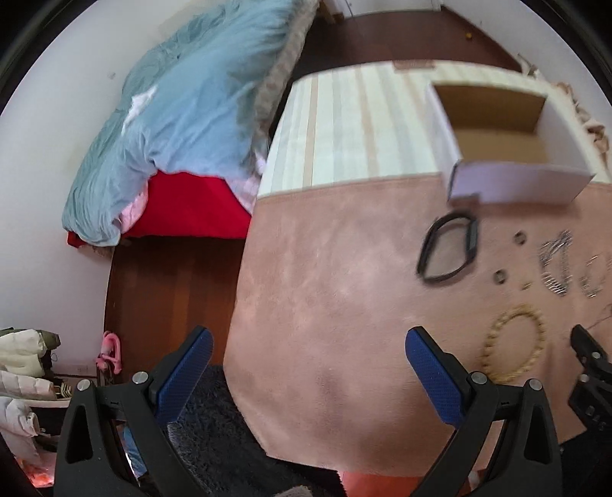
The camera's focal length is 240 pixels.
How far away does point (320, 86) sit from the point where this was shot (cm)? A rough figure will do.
33 cm
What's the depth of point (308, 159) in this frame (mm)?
292 mm
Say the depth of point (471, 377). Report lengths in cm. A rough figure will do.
6 cm
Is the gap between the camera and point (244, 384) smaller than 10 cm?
no
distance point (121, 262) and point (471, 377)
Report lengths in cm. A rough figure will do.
192 cm
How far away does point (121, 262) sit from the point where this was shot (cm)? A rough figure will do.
134 cm
